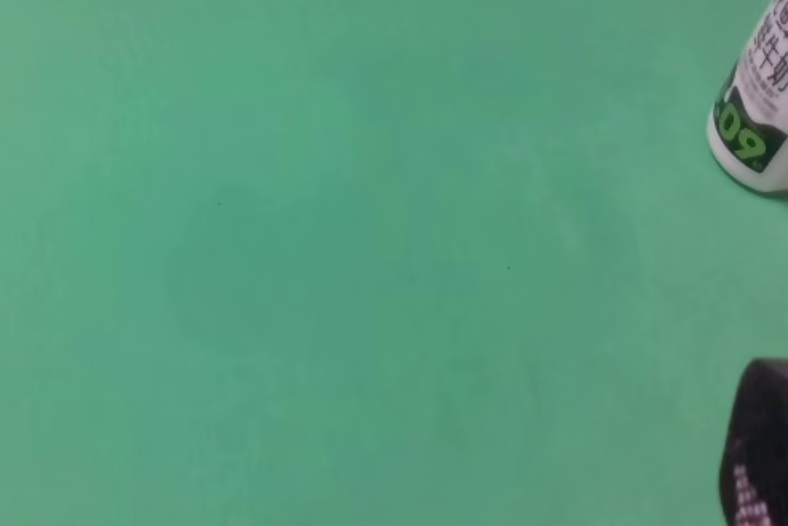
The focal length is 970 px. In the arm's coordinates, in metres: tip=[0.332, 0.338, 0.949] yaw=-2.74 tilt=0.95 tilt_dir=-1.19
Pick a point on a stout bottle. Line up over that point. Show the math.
Stout bottle: pixel (756, 115)
Going straight down, the gripper lands: below the picture
Gap right in the picture: about 0.183 m
Gap up in the picture: about 0.186 m
Picture right, in the arm's axes = (cos(yaw), sin(yaw)) = (cos(-2.74), sin(-2.74)) = (-0.920, -0.391)
Picture up, in the arm's axes = (-sin(yaw), cos(yaw)) = (0.391, -0.920)
Move = gap right * picture right + gap up * picture up = 0.183 * (-0.920, -0.391) + 0.186 * (0.391, -0.920) = (-0.096, -0.243) m
New position = tip + move = (0.332, 0.338) + (-0.096, -0.243) = (0.236, 0.095) m
Length of the move = sqrt((-0.096)^2 + (-0.243)^2) = 0.261 m
Lined up to begin with (within 0.02 m)? 0.261 >= 0.02, so no
